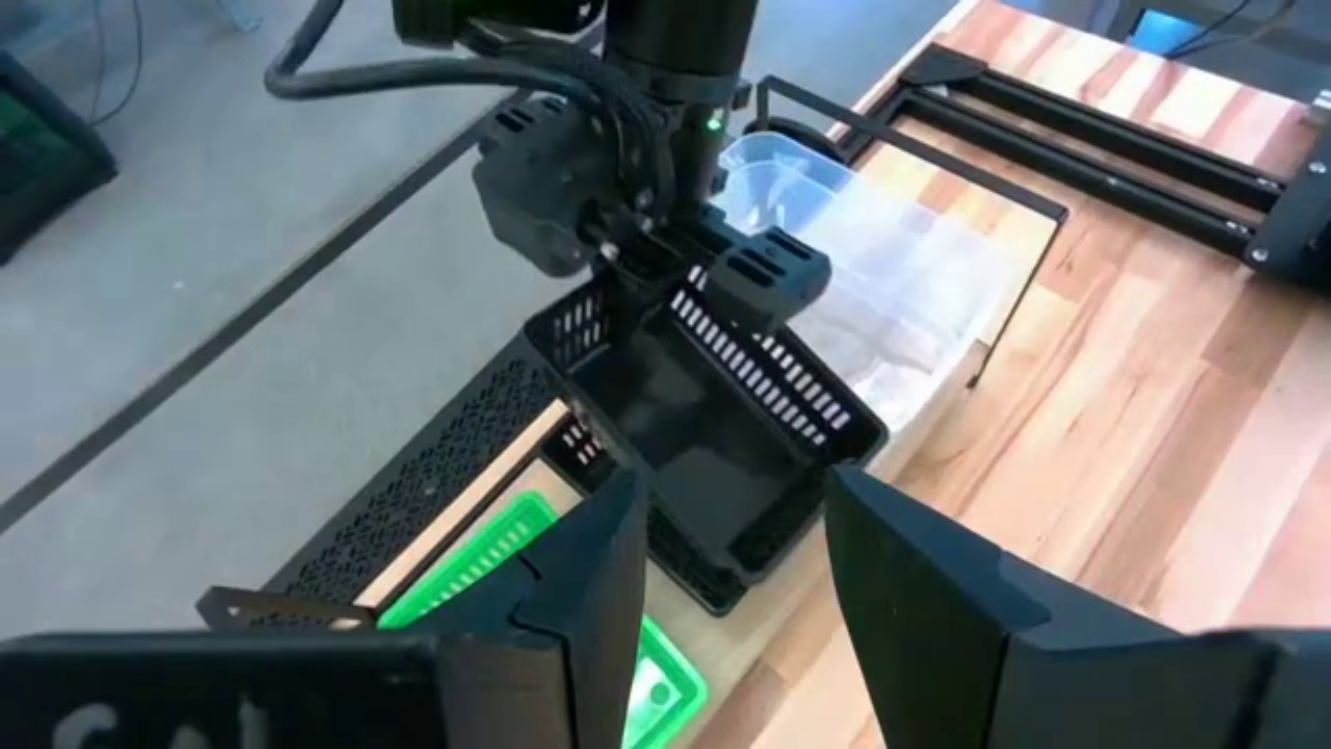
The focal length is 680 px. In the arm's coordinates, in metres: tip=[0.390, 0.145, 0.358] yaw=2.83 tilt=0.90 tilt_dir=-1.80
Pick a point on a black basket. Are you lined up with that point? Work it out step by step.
Black basket: at (714, 404)
Spot straight below the gripper: (752, 715)
Gap right in the image: about -0.012 m
Gap up in the image: about 0.137 m
Image right, in the arm's axes = (cos(yaw), sin(yaw)) = (cos(2.83), sin(2.83)) = (-0.952, 0.307)
Image up, in the arm's axes = (-sin(yaw), cos(yaw)) = (-0.307, -0.952)
Move = gap right * image right + gap up * image up = -0.012 * (-0.952, 0.307) + 0.137 * (-0.307, -0.952) = (-0.031, -0.134) m
New position = tip + move = (0.390, 0.145) + (-0.031, -0.134) = (0.359, 0.011) m
Distance to move = sqrt((-0.031)^2 + (-0.134)^2) = 0.138 m
Lined up (within 0.02 m)? 0.138 >= 0.02, so no
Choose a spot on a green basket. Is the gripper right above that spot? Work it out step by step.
Green basket: at (668, 695)
Spot straight below the gripper: (752, 715)
Gap right in the image: about -0.044 m
Gap up in the image: about 0.002 m
Image right, in the arm's axes = (cos(yaw), sin(yaw)) = (cos(2.83), sin(2.83)) = (-0.952, 0.307)
Image up, in the arm's axes = (-sin(yaw), cos(yaw)) = (-0.307, -0.952)
Move = gap right * image right + gap up * image up = -0.044 * (-0.952, 0.307) + 0.002 * (-0.307, -0.952) = (0.041, -0.015) m
New position = tip + move = (0.390, 0.145) + (0.041, -0.015) = (0.431, 0.130) m
Distance to move = sqrt(0.041^2 + (-0.015)^2) = 0.044 m
Lined up (within 0.02 m)? 0.044 >= 0.02, so no
